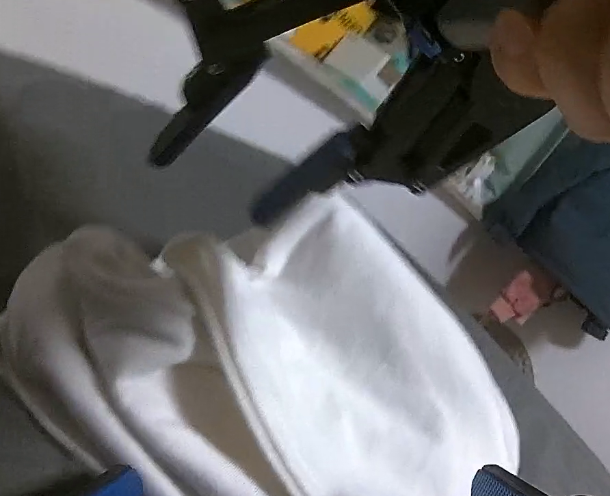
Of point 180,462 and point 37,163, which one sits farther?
point 37,163

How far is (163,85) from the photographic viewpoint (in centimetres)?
55.2

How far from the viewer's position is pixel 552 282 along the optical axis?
1462 mm

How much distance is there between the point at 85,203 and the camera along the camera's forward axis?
0.292 metres

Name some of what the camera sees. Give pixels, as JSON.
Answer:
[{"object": "white garment", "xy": [342, 392]}]

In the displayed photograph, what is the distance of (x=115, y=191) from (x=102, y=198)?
0.020 meters

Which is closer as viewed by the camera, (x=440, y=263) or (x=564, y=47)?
(x=564, y=47)

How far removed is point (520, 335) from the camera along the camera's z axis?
175.5cm

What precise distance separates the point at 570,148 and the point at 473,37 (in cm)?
149.8

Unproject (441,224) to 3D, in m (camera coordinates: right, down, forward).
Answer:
(0.380, -0.074, 1.404)

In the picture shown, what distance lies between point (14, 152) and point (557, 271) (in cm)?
144.0

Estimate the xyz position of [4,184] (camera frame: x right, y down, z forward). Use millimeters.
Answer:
(-164, -42, 247)

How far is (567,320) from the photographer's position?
1.651 metres

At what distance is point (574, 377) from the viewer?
1.621 metres

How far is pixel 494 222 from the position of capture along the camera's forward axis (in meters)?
1.473

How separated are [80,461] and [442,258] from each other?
4.994 ft

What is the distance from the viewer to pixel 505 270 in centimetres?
159.6
